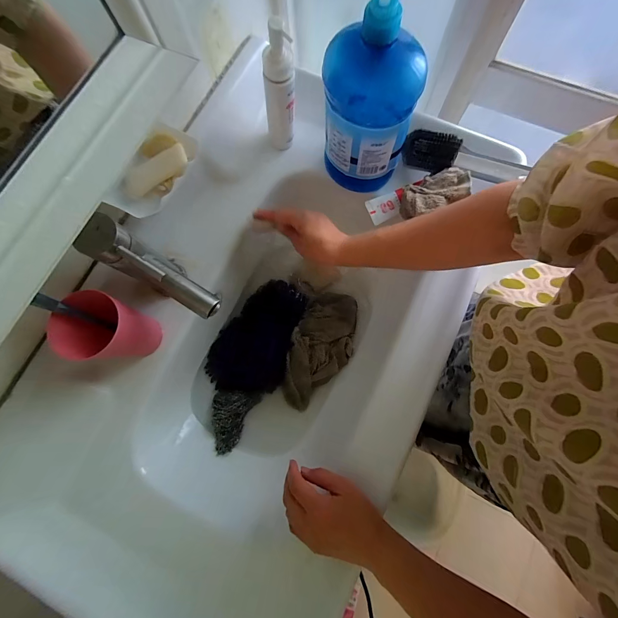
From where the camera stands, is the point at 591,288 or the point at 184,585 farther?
the point at 184,585

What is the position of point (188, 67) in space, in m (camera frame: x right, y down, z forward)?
(-0.097, -0.194, 0.237)

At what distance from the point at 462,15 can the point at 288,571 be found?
0.846m

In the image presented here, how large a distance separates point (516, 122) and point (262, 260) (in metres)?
0.521

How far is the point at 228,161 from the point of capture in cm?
47.4

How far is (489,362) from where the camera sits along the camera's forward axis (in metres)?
0.293

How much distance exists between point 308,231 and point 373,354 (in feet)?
0.765

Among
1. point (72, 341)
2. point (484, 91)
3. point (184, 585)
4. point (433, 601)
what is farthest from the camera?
point (484, 91)

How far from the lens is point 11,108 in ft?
1.364

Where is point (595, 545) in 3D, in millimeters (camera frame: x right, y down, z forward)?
(182, 150, 187)

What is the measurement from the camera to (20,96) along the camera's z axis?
1.365 ft

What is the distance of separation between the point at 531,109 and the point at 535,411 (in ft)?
1.771

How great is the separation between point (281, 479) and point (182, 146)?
50.1 centimetres

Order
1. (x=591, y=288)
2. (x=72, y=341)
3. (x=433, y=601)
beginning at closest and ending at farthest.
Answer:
(x=591, y=288) → (x=433, y=601) → (x=72, y=341)

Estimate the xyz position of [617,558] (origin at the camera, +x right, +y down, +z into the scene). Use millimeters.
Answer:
(183, 148, 174)

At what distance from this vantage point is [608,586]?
0.176 m

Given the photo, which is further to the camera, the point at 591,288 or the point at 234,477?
the point at 234,477

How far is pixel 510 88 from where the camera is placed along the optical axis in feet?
1.605

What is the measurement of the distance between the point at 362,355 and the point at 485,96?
0.501 metres

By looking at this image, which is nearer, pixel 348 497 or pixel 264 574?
pixel 348 497

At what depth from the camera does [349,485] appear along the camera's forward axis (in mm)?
356

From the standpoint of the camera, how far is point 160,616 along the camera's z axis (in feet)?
1.153

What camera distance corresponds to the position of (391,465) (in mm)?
378
